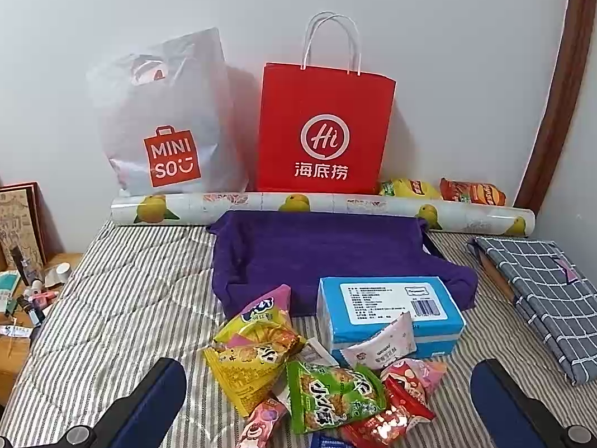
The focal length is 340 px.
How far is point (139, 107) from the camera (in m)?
0.438
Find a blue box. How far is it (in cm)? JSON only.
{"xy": [355, 307], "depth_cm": 35.6}
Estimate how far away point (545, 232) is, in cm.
77.8
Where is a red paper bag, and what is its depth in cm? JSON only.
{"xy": [323, 121], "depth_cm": 54.3}
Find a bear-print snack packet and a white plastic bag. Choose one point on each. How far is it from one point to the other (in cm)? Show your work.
Bear-print snack packet: pixel (327, 396), depth ≈ 26.0 cm
White plastic bag: pixel (162, 103), depth ≈ 44.2 cm
Difference in the image plane ≈ 43.4 cm
Depth difference = 44.2 - 26.0 = 18.2 cm
Straight-line distance = √(difference in the image plane² + depth difference²) = √(43.4² + 18.2²) = 47.1 cm
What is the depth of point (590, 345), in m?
0.397
